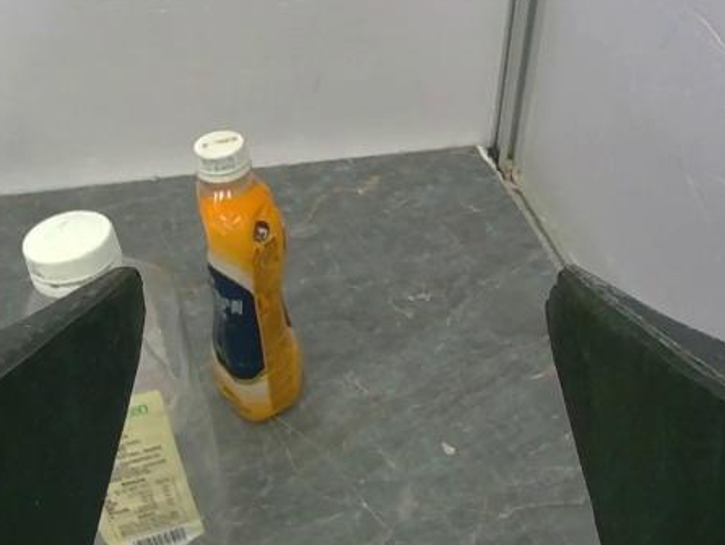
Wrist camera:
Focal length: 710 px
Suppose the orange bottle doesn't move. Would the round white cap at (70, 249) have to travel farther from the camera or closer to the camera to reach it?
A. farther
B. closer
A.
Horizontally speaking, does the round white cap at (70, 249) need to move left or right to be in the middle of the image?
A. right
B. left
A.
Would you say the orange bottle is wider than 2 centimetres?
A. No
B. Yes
B.
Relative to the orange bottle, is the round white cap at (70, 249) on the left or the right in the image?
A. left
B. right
A.
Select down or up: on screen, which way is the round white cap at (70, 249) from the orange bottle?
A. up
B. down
A.
